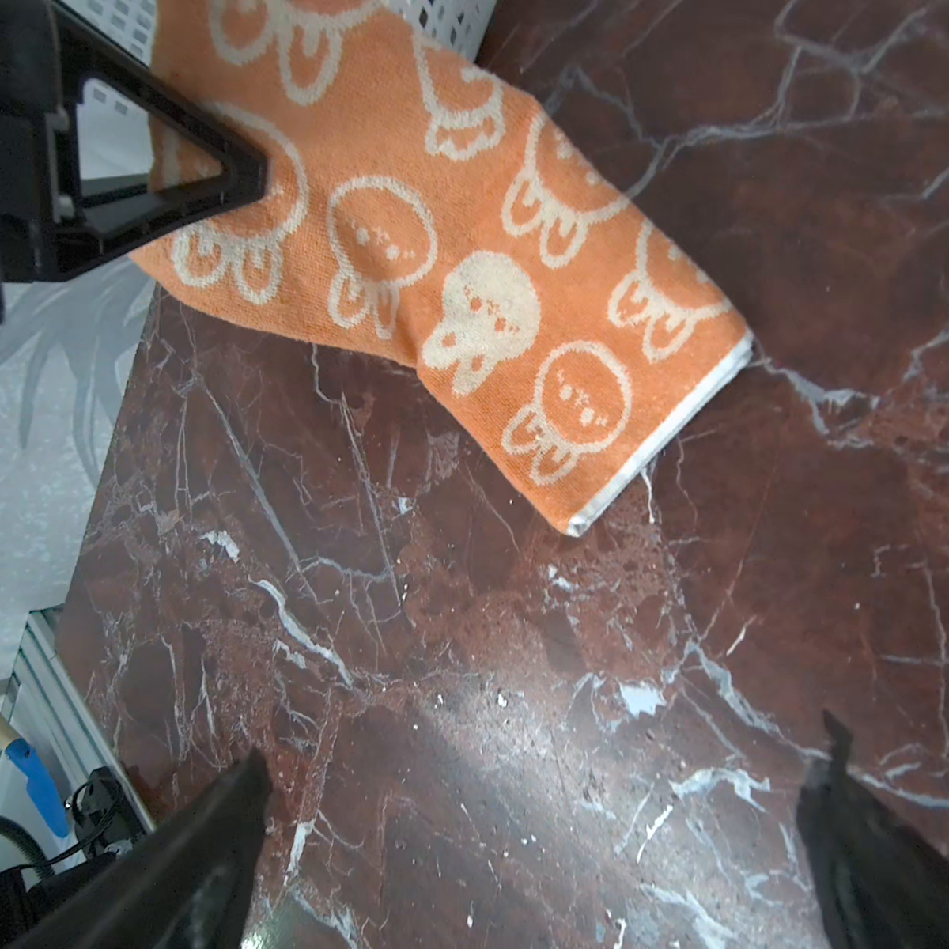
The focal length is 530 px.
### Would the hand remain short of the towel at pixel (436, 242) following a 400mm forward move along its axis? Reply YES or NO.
NO.

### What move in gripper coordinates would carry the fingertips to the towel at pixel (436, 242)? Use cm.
left: 3, then up: 7, then forward: 17

